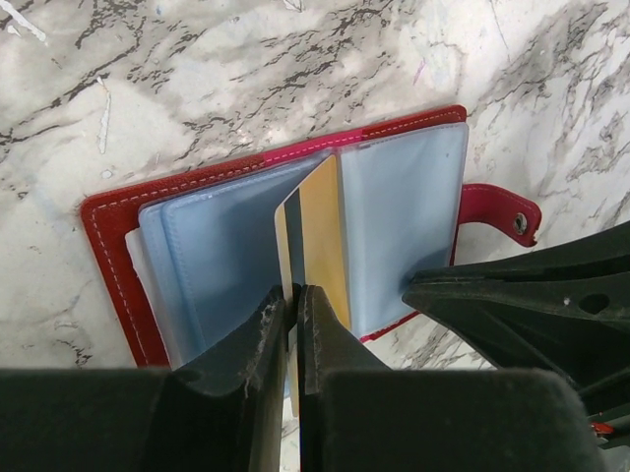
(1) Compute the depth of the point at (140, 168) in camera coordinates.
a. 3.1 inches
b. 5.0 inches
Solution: b. 5.0 inches
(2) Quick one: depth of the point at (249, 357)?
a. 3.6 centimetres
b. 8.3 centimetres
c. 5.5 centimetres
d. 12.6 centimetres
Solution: b. 8.3 centimetres
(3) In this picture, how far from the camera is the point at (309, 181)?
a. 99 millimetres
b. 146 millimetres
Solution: b. 146 millimetres
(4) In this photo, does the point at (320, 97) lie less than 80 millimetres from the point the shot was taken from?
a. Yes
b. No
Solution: b. No
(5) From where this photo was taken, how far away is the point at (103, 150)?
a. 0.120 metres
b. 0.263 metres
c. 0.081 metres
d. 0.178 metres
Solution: a. 0.120 metres
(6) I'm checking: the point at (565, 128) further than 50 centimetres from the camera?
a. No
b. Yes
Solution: a. No
